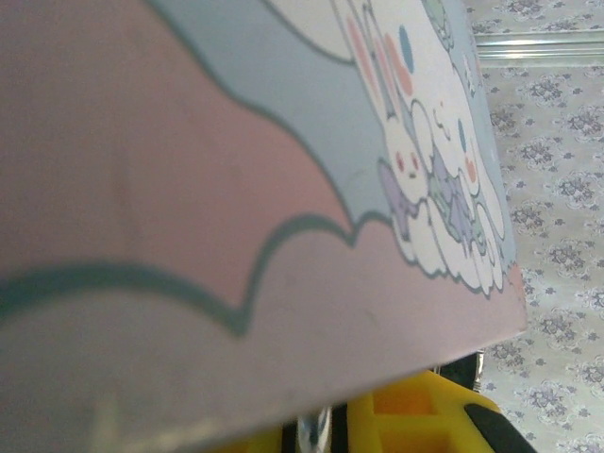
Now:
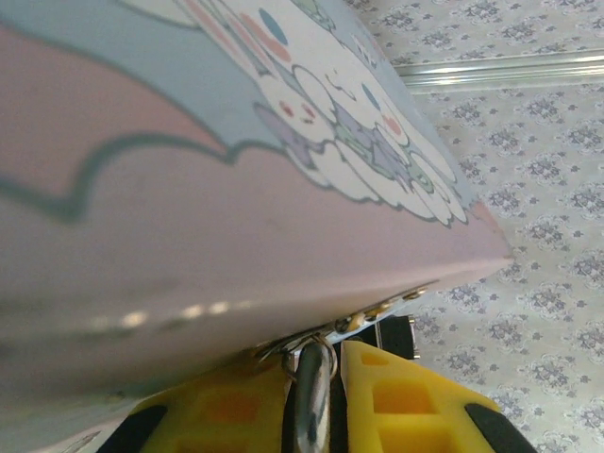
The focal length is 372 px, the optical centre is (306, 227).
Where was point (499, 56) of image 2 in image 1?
[595, 28]
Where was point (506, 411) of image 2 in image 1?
[546, 407]
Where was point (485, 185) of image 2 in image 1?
[556, 172]
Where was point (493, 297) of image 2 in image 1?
[549, 291]
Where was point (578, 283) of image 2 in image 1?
out of view
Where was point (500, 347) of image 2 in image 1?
[550, 343]
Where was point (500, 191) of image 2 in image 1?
[573, 179]
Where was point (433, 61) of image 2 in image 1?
[516, 31]
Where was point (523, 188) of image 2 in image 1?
[600, 178]
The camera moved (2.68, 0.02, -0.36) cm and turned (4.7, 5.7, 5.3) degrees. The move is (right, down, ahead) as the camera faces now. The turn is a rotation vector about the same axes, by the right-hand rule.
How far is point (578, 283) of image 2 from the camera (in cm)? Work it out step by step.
In image 1: out of view, so can't triangulate
Depth ≈ 60.3 cm
